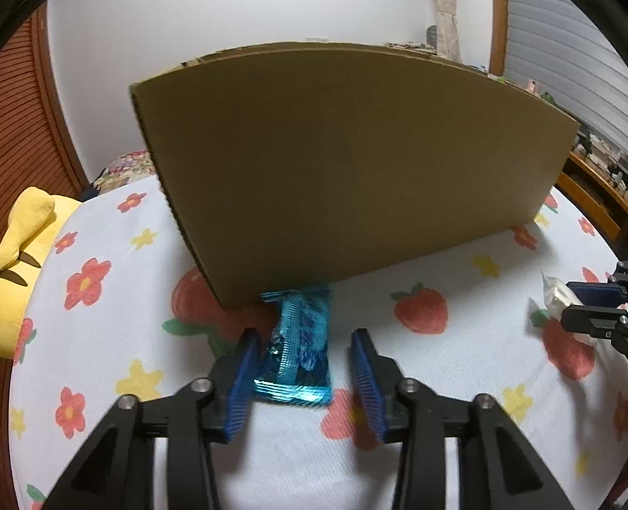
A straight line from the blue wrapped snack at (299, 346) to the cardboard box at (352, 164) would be 0.080 meters long.
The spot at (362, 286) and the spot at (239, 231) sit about 0.082 meters from each other.
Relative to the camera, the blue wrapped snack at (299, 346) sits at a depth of 0.112 meters.
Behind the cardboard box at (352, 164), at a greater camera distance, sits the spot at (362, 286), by 0.058 meters.
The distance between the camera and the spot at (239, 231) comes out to 0.102 meters.
